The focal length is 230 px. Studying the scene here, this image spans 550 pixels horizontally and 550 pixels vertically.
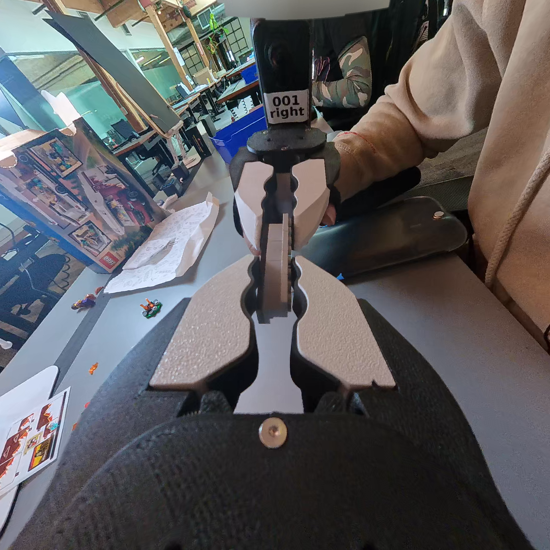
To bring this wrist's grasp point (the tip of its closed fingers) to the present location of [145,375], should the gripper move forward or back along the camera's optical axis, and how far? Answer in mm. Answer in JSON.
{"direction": "back", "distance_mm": 79}

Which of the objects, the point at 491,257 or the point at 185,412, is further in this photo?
the point at 491,257

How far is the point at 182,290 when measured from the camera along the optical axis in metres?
0.391

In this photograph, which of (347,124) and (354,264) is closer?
(354,264)

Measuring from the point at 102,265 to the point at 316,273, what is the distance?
1.924 feet

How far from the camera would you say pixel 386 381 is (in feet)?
0.212

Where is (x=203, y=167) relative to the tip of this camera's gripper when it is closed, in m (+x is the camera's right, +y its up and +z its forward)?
(-0.320, 0.475, 0.890)

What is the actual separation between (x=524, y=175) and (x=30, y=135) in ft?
2.851

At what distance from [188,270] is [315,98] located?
35.10 inches

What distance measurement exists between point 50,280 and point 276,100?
2352 millimetres

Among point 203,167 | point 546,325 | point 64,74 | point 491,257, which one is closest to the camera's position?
point 546,325

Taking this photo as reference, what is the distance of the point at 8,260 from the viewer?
162.2 centimetres

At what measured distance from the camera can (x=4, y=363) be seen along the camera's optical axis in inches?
74.47

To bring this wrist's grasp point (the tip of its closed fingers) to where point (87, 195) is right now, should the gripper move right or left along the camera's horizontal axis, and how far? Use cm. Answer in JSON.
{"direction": "left", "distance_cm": 40.5}

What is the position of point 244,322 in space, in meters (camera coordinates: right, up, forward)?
(-0.011, -0.017, 0.083)

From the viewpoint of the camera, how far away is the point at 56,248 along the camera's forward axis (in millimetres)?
2320

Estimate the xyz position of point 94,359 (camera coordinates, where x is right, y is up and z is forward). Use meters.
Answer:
(-0.278, -0.130, 0.355)

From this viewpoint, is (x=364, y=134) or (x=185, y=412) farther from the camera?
(x=364, y=134)

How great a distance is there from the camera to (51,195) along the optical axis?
45.0 centimetres

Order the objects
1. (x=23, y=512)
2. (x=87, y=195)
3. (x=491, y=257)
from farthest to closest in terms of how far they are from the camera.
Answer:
(x=87, y=195), (x=23, y=512), (x=491, y=257)

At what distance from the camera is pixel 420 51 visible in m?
0.276

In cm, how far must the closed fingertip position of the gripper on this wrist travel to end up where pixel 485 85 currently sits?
28.4

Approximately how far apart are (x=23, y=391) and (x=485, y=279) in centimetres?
64.6

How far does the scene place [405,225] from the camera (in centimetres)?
28.7

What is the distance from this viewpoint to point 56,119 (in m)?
3.868

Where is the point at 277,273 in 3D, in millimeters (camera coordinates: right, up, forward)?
(1, 1, 124)

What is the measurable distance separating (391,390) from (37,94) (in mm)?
6096
